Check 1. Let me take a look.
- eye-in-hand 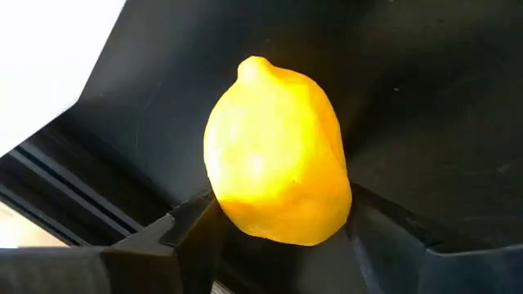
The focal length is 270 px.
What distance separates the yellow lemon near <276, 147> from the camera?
0.073 m
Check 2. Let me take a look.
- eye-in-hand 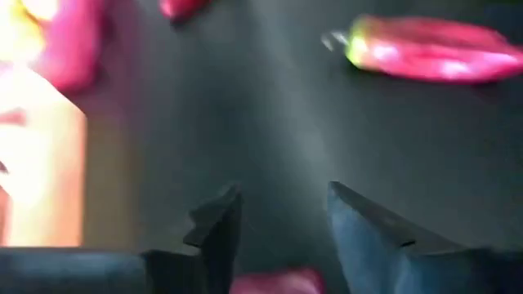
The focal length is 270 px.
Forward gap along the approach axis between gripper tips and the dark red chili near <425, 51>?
0.120 m
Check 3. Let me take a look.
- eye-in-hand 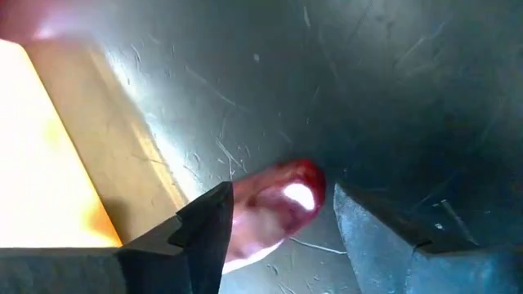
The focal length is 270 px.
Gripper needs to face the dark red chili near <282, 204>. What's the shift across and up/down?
0.002 m to the left; 0.007 m down
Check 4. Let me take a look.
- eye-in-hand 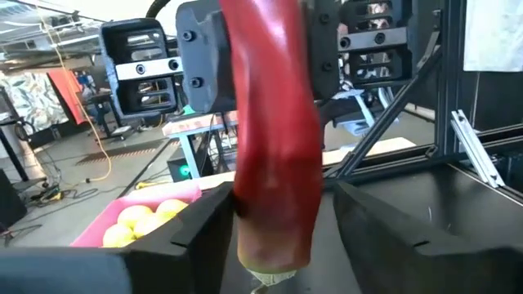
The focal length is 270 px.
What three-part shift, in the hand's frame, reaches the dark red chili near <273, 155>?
0.006 m to the left; 0.021 m up; 0.010 m back
